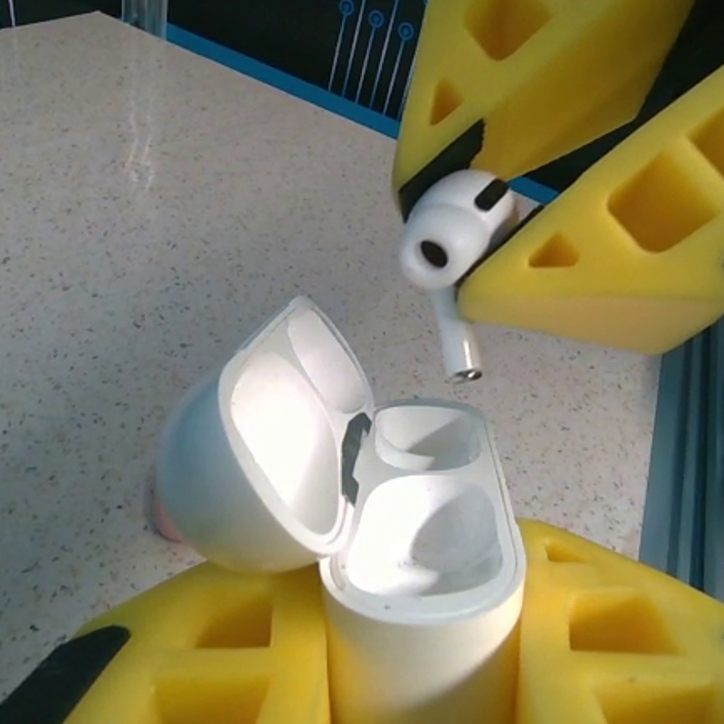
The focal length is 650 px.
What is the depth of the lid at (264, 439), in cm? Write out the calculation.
True size ≈ 2.2 cm
Edge pixels: (208, 375), (348, 534)
Size in pixels = √((348 - 208)² + (534 - 375)²) = 212 px
Depth = focal length · true size / size in pixels = 650 · 2.2 / 212 = 6.7 cm
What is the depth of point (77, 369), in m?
0.352
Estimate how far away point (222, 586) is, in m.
0.069
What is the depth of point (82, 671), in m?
0.056
